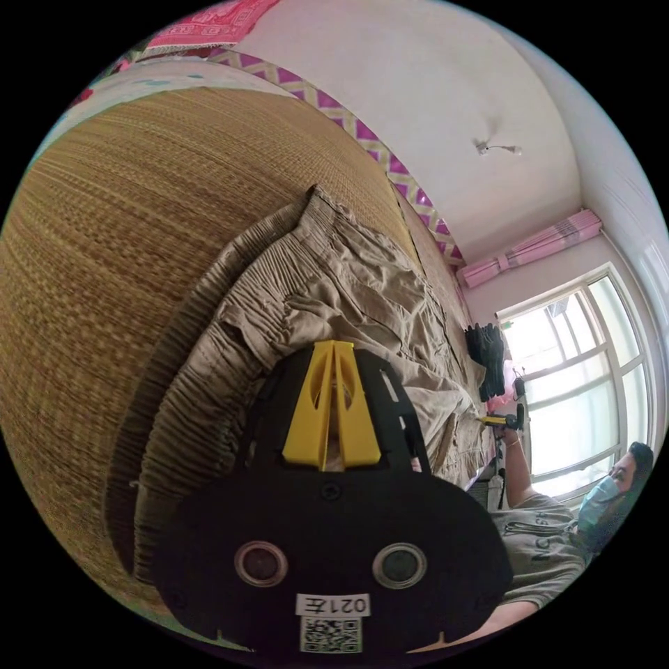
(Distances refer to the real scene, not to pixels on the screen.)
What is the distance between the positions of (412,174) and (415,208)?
445mm

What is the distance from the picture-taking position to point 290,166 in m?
0.336

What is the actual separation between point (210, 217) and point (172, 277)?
0.324 ft

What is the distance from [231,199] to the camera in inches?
8.14

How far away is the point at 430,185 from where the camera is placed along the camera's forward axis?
165.9 centimetres

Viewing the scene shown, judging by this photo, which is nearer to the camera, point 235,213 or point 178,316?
point 178,316

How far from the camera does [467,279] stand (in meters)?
2.415

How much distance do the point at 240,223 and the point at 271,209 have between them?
7.2 cm

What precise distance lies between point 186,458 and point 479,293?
328.3 cm

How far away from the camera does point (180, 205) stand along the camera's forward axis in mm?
153

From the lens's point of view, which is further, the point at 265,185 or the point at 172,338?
the point at 265,185

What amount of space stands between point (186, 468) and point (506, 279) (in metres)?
3.400

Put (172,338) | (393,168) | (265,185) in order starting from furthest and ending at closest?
1. (393,168)
2. (265,185)
3. (172,338)

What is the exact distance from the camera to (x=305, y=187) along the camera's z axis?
345 millimetres

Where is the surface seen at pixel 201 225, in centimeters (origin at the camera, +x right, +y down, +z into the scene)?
(-15.3, -13.1, 16.9)

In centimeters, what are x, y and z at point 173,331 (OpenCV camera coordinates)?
(-13.7, -0.8, 13.3)

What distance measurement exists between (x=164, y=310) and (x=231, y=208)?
0.166 meters

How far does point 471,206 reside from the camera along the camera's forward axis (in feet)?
5.823

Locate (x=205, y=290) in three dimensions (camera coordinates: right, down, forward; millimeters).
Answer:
(-125, -48, 160)

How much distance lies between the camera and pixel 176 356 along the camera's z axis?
13.0 centimetres

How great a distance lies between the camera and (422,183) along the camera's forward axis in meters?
1.659

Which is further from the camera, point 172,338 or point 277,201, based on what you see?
point 277,201

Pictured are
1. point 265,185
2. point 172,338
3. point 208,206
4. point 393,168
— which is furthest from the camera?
point 393,168
